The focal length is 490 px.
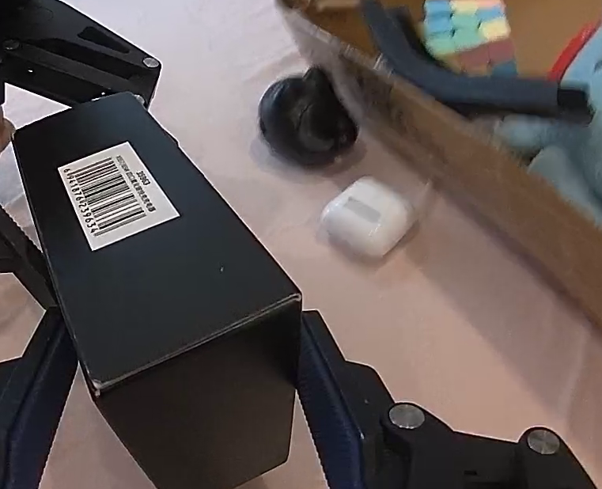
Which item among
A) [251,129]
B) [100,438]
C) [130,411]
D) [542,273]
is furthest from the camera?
[251,129]

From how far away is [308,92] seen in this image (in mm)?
299

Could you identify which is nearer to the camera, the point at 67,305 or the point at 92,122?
the point at 67,305

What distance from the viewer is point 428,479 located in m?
0.070

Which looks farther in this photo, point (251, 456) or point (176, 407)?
point (251, 456)

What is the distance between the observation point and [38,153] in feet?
0.378

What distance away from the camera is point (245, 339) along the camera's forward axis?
0.091 metres

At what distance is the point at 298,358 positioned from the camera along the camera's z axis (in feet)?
0.353

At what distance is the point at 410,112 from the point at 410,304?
0.324 feet

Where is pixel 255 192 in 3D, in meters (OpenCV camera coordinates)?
(-0.027, -0.031, 0.297)

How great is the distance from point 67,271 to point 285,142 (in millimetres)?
221

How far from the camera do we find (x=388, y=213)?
0.261 meters

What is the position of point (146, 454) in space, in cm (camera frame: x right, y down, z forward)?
(-3.2, 4.8, 10.1)

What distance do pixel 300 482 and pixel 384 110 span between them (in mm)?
204

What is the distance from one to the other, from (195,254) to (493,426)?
0.531 ft

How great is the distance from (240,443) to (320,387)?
3.7 centimetres

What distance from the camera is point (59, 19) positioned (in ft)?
0.510

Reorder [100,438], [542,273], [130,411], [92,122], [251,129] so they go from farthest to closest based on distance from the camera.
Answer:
[251,129], [542,273], [100,438], [92,122], [130,411]

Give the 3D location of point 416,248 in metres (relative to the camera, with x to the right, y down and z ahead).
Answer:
(0.063, 0.003, 0.262)

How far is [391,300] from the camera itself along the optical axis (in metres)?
0.240

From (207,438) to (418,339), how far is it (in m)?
0.138

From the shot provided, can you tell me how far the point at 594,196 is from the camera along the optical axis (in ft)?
0.688

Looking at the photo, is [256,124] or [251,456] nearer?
[251,456]
